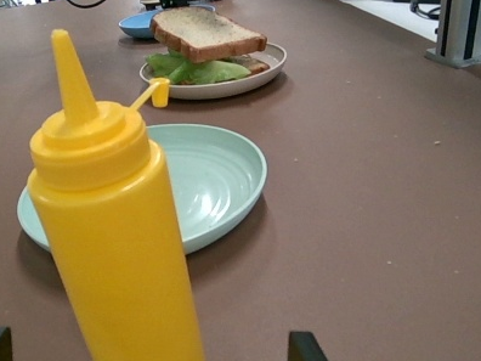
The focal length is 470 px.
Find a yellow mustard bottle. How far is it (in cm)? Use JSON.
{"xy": [100, 184], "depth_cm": 14.3}
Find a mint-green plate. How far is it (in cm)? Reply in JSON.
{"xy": [219, 169], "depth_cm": 40.3}
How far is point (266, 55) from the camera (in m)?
0.659
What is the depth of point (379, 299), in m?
0.265
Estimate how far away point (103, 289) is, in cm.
16.0
